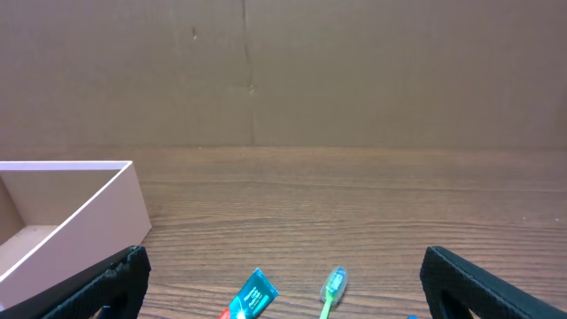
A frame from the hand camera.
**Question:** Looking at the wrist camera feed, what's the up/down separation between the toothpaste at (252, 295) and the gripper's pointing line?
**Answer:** 16.5 cm down

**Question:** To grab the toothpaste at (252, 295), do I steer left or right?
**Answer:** Left

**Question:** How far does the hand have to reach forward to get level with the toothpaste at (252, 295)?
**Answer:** 12.5 cm

